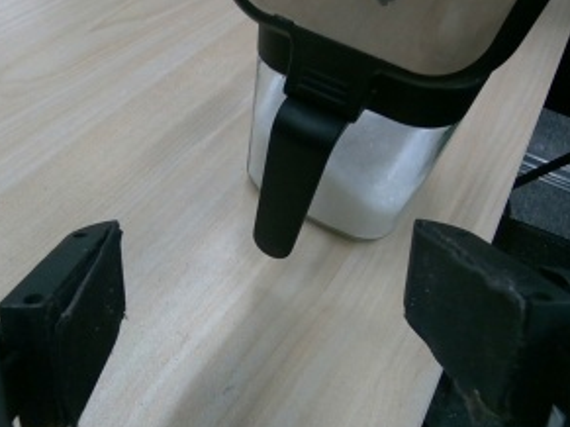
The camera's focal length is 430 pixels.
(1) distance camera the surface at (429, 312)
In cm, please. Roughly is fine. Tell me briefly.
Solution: The surface at (429, 312) sits 9 cm from the camera.
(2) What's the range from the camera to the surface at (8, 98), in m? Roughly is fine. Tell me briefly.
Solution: The camera is separated from the surface at (8, 98) by 0.21 m.
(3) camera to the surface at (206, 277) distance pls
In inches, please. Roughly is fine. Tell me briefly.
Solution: From the viewpoint of this photo, the surface at (206, 277) is 7 in away.
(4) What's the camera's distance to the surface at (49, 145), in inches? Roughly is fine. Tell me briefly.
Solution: The distance between the lens and the surface at (49, 145) is 8 in.
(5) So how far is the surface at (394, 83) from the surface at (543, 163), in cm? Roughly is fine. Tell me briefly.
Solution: The real-world distance between the surface at (394, 83) and the surface at (543, 163) is approximately 99 cm.
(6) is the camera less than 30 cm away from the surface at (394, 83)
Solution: yep
